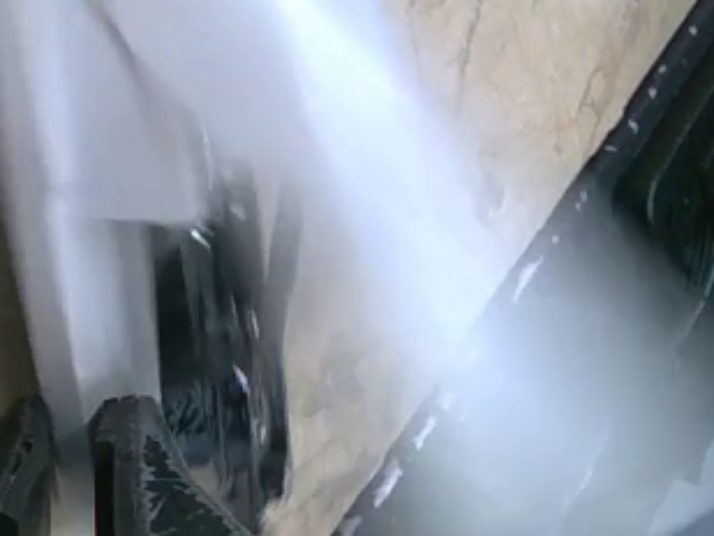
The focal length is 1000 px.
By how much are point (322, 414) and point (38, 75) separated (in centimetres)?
11.8

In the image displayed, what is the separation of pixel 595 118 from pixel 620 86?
18 mm

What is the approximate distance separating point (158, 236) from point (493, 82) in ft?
0.455

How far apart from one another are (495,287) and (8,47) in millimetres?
171

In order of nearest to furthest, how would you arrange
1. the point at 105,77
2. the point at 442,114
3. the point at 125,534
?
1. the point at 125,534
2. the point at 105,77
3. the point at 442,114

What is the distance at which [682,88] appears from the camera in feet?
1.073

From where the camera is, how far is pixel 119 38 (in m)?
0.116

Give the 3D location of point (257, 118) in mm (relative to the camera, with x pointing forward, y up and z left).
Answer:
(117, 18, 12)

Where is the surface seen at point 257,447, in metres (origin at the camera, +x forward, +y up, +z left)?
(0.163, -0.029, 0.017)

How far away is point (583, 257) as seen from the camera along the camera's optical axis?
29.1 centimetres

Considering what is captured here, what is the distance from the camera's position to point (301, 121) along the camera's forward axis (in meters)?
0.115

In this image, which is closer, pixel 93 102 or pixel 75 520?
pixel 75 520

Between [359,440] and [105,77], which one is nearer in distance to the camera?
[105,77]

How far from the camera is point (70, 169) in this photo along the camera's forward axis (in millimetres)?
119

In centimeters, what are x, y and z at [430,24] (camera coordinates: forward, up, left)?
(22.8, 5.4, -1.5)

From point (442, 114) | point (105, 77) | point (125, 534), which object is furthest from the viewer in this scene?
point (442, 114)

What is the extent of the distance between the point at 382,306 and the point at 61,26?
0.411 feet

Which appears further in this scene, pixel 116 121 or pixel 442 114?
pixel 442 114

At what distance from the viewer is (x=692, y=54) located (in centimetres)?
33.3

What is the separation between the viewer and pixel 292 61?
11.0cm

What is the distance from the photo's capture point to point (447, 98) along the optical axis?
237mm

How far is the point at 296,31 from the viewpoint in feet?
0.355
